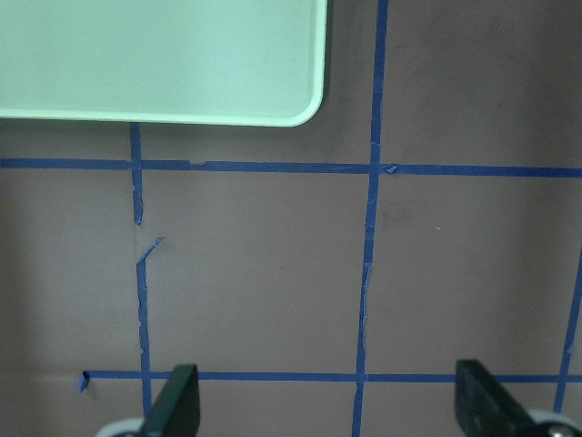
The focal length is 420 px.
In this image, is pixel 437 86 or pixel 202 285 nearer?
pixel 437 86

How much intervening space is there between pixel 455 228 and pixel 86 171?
387 millimetres

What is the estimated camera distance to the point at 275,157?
430mm

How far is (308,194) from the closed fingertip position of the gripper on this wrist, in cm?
29.1

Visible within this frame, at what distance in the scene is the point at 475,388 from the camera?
12.9 cm

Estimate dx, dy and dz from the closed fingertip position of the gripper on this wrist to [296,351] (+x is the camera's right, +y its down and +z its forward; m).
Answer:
(-0.008, 0.091, 0.317)

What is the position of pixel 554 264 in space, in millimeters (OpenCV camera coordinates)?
(287, 49, 460)

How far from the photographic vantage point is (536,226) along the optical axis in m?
0.451

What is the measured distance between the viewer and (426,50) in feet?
1.346

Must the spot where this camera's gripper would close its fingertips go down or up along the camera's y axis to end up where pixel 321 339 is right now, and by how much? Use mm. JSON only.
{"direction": "down", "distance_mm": 76}

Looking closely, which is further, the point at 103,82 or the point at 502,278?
the point at 502,278

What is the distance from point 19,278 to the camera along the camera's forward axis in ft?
1.479

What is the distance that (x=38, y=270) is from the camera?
0.450 meters

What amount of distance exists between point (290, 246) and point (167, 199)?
0.448ft

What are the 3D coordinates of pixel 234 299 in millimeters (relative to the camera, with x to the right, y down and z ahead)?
(-64, 87, 462)

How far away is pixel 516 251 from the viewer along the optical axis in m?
0.457

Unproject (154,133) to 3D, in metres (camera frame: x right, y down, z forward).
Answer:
(-0.138, -0.087, 0.422)

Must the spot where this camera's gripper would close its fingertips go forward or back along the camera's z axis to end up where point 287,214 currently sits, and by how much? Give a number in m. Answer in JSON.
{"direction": "forward", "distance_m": 0.282}

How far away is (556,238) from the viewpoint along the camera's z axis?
1.490 ft

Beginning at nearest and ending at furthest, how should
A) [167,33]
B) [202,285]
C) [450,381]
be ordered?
[167,33], [202,285], [450,381]

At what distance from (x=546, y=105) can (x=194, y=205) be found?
0.372 m

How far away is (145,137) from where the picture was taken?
16.65 inches

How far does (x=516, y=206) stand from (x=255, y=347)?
320 millimetres

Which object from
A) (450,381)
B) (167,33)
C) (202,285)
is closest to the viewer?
(167,33)

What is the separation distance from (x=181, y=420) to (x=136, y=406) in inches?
16.66

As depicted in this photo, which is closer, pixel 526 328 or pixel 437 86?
pixel 437 86
